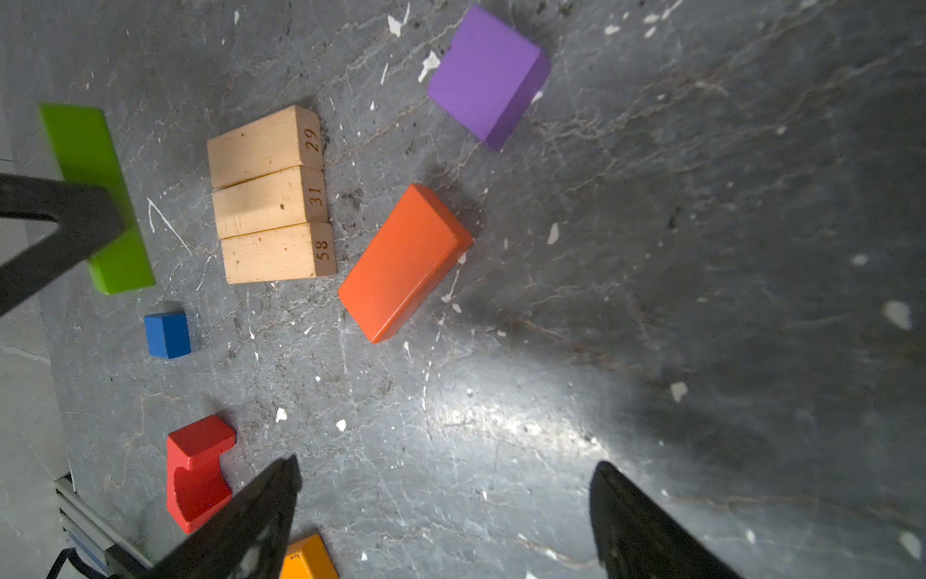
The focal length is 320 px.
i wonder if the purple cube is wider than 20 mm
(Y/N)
Y

